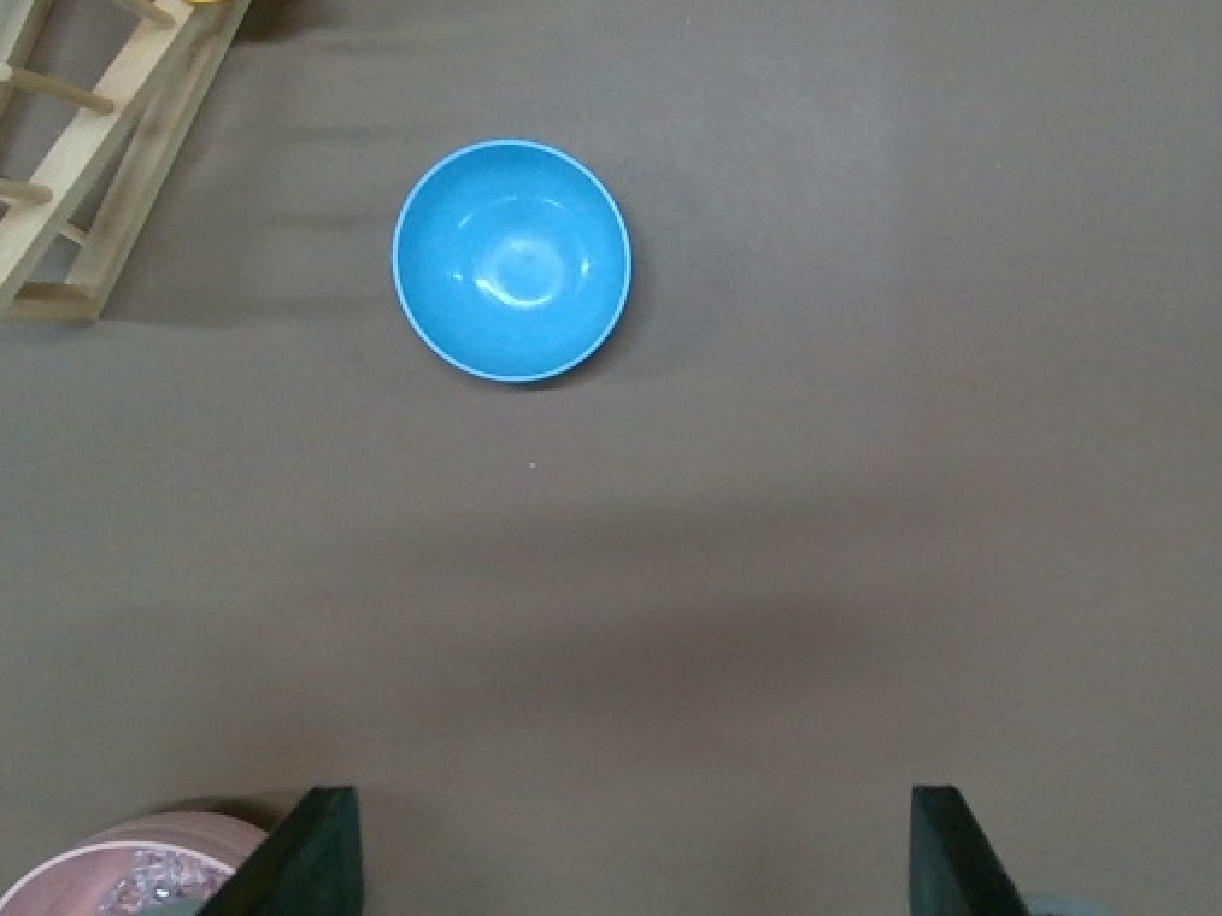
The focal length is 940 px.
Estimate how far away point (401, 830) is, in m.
0.630
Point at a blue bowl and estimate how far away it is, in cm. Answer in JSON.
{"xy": [509, 232], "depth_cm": 55.7}
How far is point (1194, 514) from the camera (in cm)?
60.8
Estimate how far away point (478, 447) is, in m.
0.590
